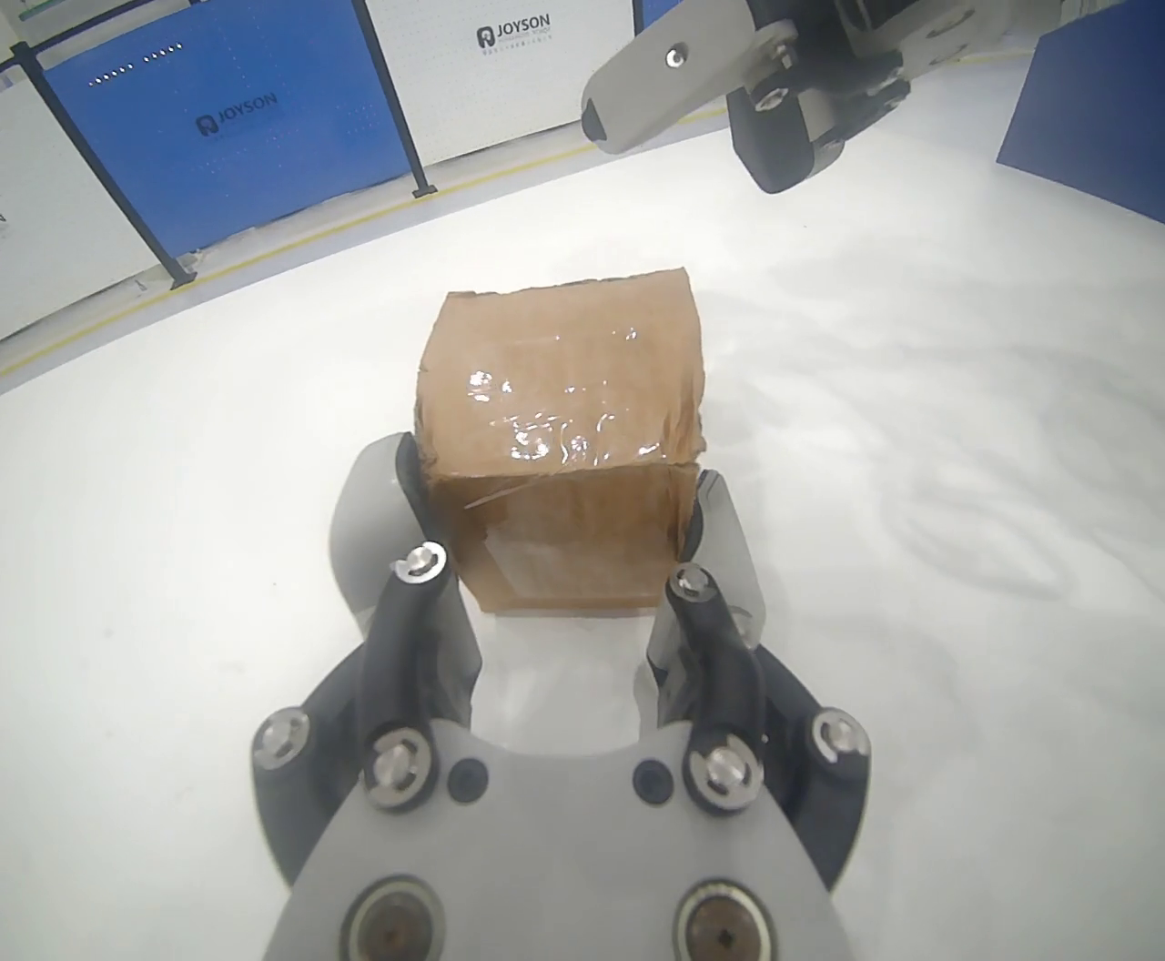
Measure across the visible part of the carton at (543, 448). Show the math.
True size: about 6.8 cm
Endpoints: (419, 459), (703, 436)
Size in pixels = sqrt((703 - 419)^2 + (459 - 436)^2) = 285 px
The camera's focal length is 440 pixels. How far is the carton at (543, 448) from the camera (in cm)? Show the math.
Depth = focal length * true size / size in pixels = 440 * 6.8 / 285 = 10.5 cm
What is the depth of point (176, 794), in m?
0.136
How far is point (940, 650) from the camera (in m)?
0.128
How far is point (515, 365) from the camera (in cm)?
11.3
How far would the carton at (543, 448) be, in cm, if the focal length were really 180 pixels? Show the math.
Depth = focal length * true size / size in pixels = 180 * 6.8 / 285 = 4.3 cm
